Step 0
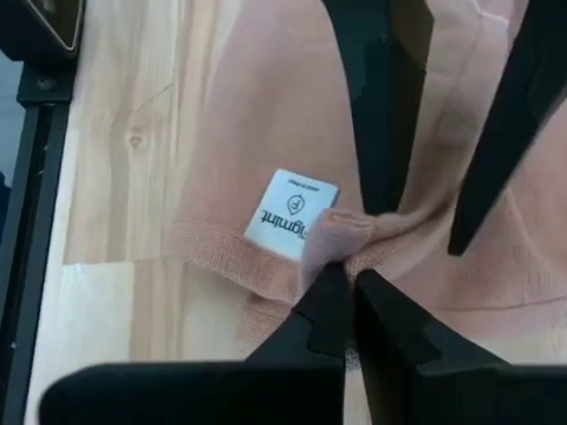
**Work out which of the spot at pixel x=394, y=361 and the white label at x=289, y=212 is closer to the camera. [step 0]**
the spot at pixel x=394, y=361

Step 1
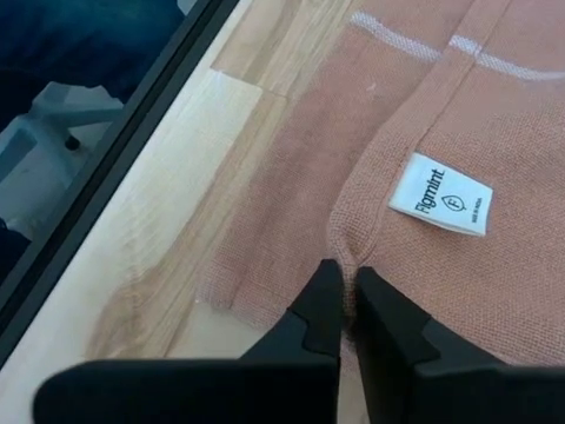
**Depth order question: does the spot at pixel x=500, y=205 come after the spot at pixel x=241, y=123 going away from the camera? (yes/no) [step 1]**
no

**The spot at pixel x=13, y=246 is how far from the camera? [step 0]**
7 inches

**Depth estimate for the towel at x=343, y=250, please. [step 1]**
5 inches

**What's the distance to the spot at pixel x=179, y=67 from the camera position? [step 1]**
7 inches

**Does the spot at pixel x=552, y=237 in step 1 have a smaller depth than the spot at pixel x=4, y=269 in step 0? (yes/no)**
yes

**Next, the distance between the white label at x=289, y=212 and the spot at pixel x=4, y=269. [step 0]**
5 inches

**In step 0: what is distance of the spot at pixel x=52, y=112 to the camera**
8 inches

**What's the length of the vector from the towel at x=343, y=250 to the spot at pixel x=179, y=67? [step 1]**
5 inches

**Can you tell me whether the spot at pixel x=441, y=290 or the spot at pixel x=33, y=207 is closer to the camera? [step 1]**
the spot at pixel x=441, y=290

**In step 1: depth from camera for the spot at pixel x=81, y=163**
44 inches

